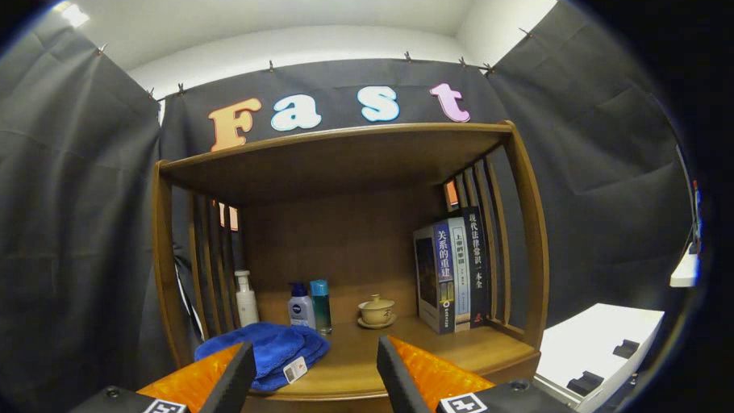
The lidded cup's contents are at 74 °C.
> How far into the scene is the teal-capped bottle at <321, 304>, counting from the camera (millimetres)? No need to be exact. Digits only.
579
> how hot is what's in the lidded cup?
The cup's contents are at 74 °C.
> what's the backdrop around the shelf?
black fabric sheets
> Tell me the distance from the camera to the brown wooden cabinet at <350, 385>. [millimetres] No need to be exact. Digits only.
307
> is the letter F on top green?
no, it's orange
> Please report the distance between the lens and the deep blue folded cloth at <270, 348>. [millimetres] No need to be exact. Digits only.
319
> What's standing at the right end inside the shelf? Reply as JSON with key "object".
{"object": "books"}
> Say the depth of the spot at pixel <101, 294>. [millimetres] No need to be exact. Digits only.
501
